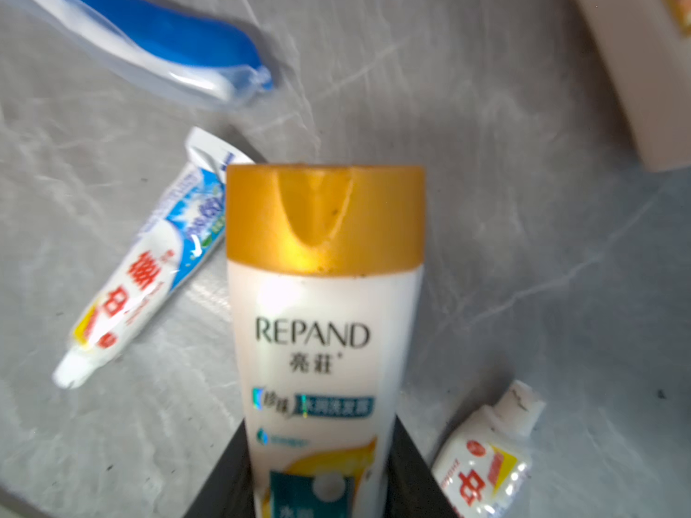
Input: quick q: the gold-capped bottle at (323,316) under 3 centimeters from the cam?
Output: No.
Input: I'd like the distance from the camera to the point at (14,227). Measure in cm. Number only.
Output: 11.6
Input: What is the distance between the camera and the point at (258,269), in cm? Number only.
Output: 5.9
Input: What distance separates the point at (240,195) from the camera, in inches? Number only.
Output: 2.3
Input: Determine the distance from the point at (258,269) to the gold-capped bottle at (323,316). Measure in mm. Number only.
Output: 15
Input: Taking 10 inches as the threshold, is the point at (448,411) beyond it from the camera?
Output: No.
